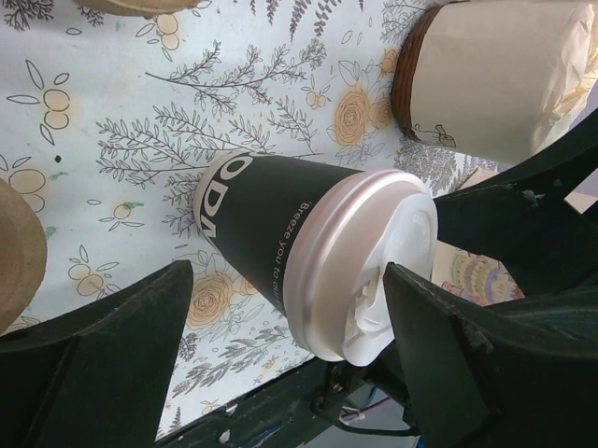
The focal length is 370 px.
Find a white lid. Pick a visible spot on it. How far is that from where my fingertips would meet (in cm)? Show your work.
Where the fingertips would meet: at (288, 271), depth ≈ 14.9 cm
White lid: at (377, 218), depth ≈ 13.3 cm
Ahead = object depth - fingertip depth = 13.3 - 14.9 = -1.6 cm
Right of the fingertips ≈ 3.2 cm
Down from the fingertips ≈ -2.1 cm
Straight-line distance = √(ahead² + right² + down²) = √((-1.6)² + 3.2² + (-2.1)²) = 4.1 cm
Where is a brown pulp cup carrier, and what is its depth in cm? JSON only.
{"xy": [23, 251], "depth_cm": 12.4}
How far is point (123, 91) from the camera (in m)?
0.168
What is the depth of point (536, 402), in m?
0.058
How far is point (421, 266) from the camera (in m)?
0.171
